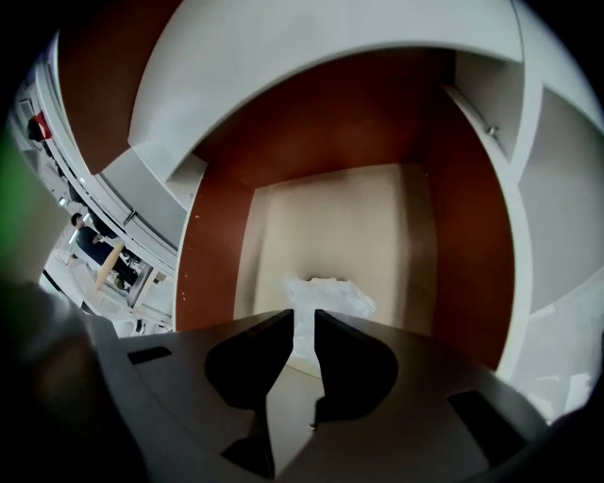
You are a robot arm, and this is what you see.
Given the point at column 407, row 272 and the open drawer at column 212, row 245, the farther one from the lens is the open drawer at column 212, row 245.
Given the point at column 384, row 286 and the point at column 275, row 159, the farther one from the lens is the point at column 275, row 159.
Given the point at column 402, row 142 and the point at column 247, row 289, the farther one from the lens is the point at column 247, row 289.
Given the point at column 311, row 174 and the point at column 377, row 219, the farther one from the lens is the point at column 311, row 174.
